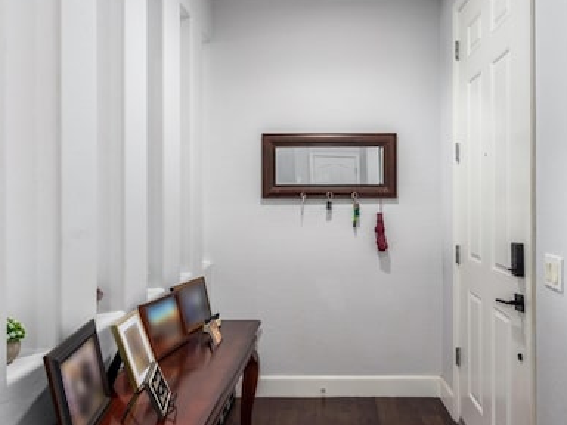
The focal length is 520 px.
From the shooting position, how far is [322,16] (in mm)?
3256

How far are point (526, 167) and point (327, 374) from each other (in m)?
2.00

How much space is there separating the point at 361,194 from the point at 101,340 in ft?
6.15

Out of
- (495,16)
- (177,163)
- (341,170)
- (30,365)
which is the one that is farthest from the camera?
(341,170)

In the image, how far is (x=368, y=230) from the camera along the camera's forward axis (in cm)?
327

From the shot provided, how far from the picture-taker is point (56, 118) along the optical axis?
1.48 metres

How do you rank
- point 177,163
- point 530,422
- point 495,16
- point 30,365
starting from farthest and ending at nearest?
1. point 177,163
2. point 495,16
3. point 530,422
4. point 30,365

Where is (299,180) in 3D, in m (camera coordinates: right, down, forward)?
(0.10, -0.20, 3.27)

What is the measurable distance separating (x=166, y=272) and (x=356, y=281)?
1316mm

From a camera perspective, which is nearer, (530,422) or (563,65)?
(563,65)

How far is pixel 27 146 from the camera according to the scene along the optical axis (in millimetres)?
1464

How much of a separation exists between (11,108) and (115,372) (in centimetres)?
89

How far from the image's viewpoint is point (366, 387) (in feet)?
10.8

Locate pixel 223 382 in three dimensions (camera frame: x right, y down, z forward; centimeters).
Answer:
(-20, 57, 178)

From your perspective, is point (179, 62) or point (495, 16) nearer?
point (495, 16)

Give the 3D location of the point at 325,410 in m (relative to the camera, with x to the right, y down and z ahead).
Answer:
(0.26, 1.17, 3.11)

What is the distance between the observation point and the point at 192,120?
118 inches

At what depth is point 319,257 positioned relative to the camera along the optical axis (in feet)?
10.8

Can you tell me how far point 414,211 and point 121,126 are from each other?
6.42 ft

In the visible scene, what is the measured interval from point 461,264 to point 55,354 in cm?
213

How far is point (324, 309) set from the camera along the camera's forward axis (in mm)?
3314

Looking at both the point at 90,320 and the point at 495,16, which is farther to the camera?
the point at 495,16

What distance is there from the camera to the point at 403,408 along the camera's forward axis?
3.11 meters
